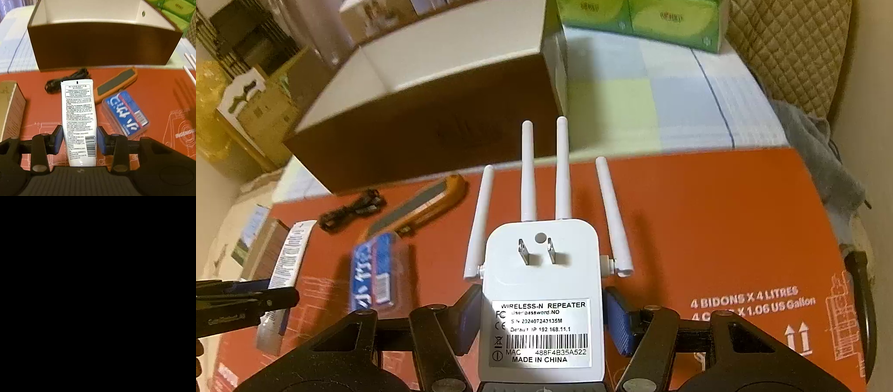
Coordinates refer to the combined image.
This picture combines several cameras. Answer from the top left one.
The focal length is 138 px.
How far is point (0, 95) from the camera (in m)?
0.202
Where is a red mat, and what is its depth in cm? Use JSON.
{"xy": [167, 92], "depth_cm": 28.2}
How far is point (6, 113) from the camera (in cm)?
18.5
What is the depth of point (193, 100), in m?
0.269
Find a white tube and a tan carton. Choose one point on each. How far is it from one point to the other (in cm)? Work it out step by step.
White tube: at (78, 118), depth ≈ 15.6 cm
Tan carton: at (4, 111), depth ≈ 18.6 cm
Offset in the image plane ≈ 11.3 cm
Depth offset = 18.6 - 15.6 = 3.0 cm
Straight-line distance = sqrt(offset in the image plane^2 + depth offset^2) = sqrt(11.3^2 + 3.0^2) = 11.7 cm
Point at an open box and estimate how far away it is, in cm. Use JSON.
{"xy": [102, 46], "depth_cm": 26.6}
